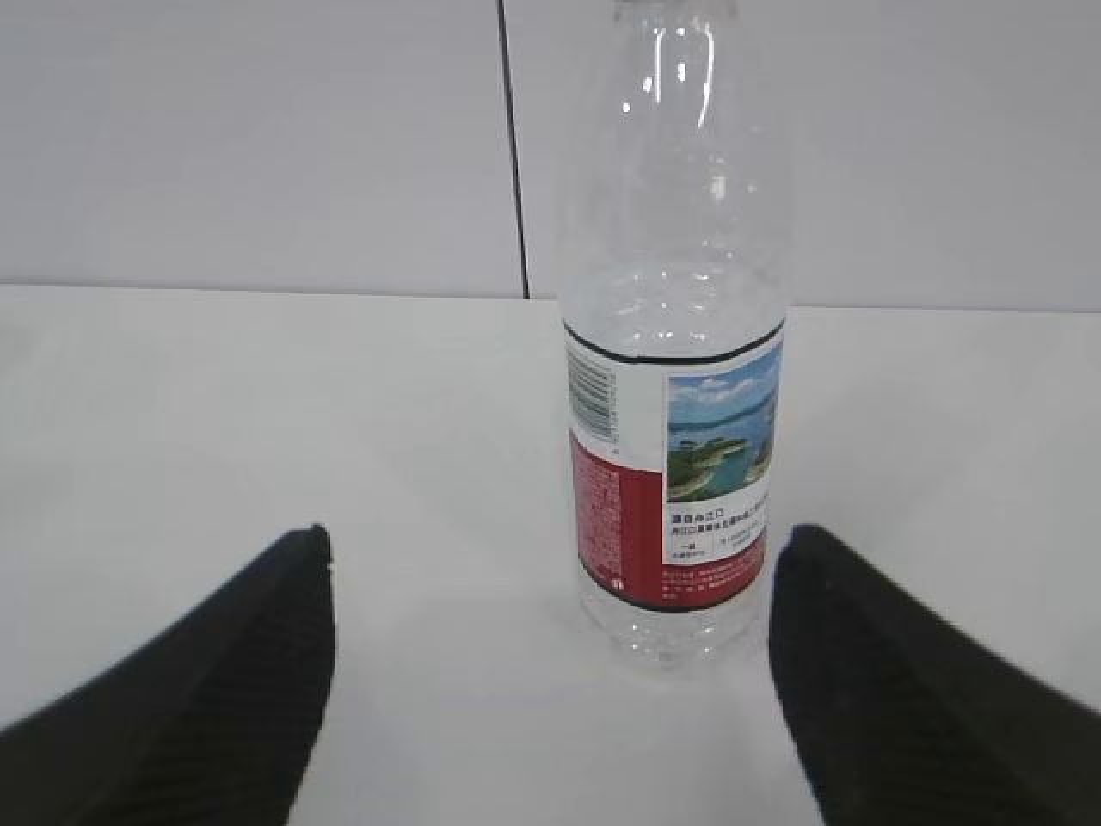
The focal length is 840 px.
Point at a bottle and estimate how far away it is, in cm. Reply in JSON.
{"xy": [675, 205], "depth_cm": 20.4}
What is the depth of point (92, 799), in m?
0.062
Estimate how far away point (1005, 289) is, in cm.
47.1
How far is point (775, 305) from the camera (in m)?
0.223
